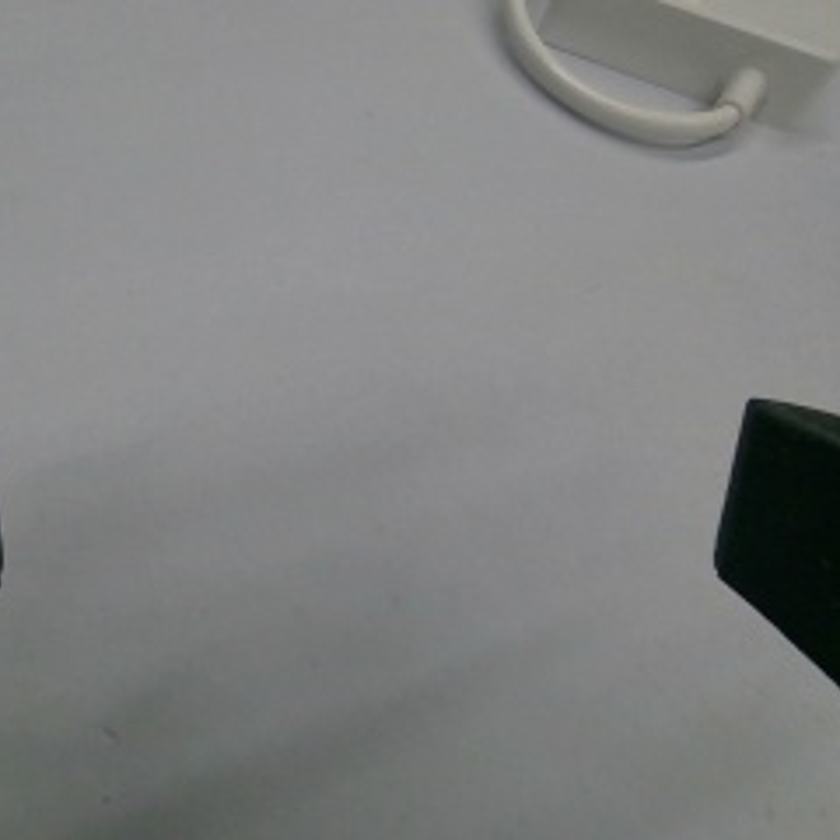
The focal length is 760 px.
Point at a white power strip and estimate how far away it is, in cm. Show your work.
Position in the image: (736, 54)
Opposite edges: (530, 71), (831, 71)
Size in pixels = 831 − 530 = 301 px
True size ≈ 8.8 cm
Distance from the camera = focal length × true size / size in pixels = 760 × 8.8 / 301 = 22.2 cm
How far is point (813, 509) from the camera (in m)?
0.081
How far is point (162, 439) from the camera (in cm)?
14.8
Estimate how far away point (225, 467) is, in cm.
14.6
